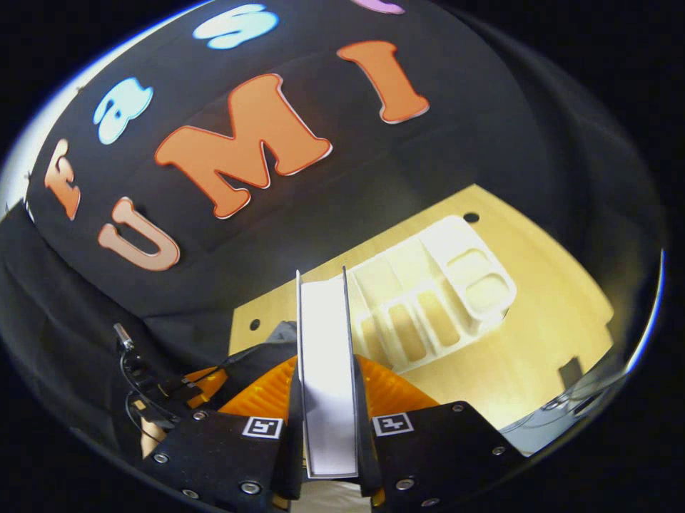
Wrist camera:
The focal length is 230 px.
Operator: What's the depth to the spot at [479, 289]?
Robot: About 36.1 cm.
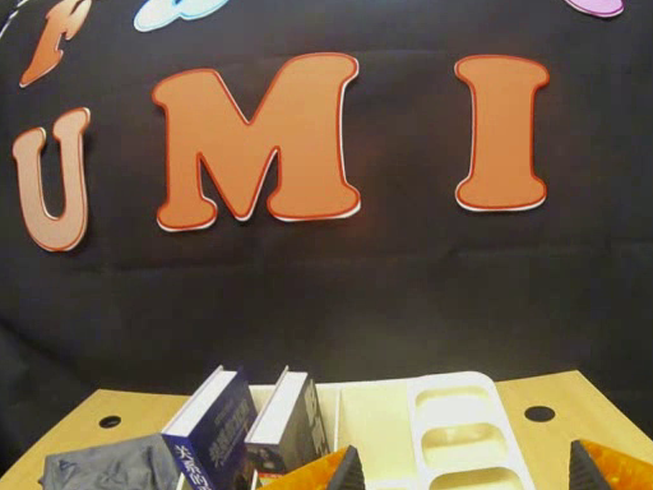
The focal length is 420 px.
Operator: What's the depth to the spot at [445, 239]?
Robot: About 62.4 cm.
